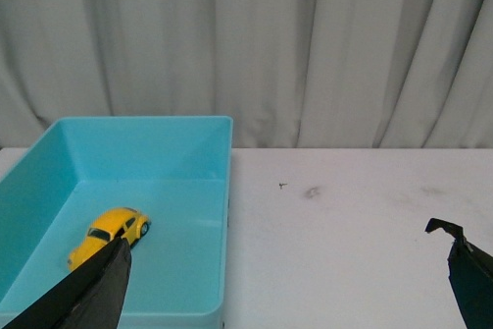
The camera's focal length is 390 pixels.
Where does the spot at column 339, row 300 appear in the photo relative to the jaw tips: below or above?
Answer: Below
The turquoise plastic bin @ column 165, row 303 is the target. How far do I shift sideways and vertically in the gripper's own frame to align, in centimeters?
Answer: Left by 9.0cm and down by 25.0cm
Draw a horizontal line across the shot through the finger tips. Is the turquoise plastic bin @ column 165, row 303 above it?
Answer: No
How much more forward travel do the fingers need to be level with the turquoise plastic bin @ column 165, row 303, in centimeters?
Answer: 18.6cm
